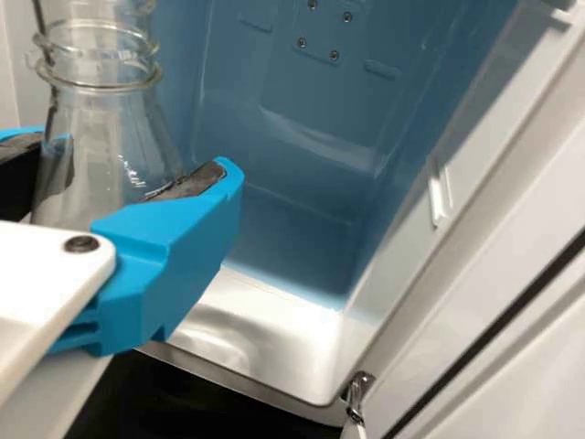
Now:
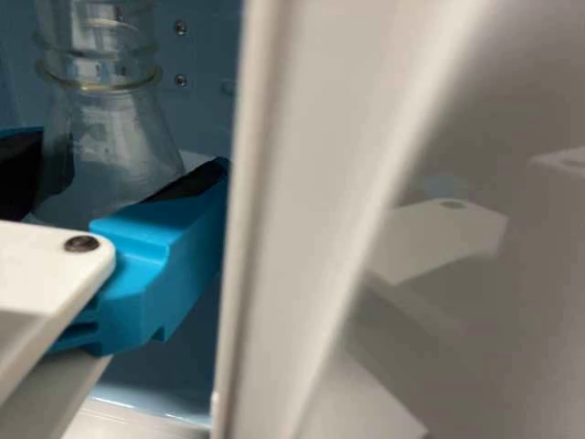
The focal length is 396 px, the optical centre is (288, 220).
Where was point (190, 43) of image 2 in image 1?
[353, 29]
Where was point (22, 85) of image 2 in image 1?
[214, 40]
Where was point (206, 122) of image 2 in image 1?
[345, 89]
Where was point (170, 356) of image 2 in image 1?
[288, 258]
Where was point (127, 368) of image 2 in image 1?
[260, 259]
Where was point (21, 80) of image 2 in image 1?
[215, 35]
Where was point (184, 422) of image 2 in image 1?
[303, 299]
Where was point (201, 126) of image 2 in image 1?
[340, 92]
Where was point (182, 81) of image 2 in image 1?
[337, 56]
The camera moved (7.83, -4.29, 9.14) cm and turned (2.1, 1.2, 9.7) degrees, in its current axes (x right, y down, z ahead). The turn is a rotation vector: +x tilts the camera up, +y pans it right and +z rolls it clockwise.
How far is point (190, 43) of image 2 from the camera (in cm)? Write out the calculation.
Same point in image 1: (353, 29)
Lens distortion: small
With the camera's turn undone = (353, 29) rotated by (-2.1, -1.2, -9.7) degrees = (312, 40)
Parallax in x = 312 - 190 = 122 px
Pixels from centre = 312 - 288 = 24 px
Depth = (focal length · move right - pixels from centre · move ahead) / parallax = (396 · 7.83 - 24 · 9.14) / 122 = (3100.68 - 219.36) / 122 = 2881.32 / 122 = 23.6 cm
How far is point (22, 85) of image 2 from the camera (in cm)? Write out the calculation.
Same point in image 1: (214, 40)
Lens distortion: small
With the camera's turn undone = (214, 40) rotated by (-2.1, -1.2, -9.7) degrees = (179, 72)
Parallax in x = 179 - 22 = 157 px
Pixels from centre = 179 - 288 = -109 px
Depth = (focal length · move right - pixels from centre · move ahead) / parallax = (396 · 7.83 - (-109) · 9.14) / 157 = (3100.68 - (-996.26)) / 157 = 4096.94 / 157 = 26.1 cm
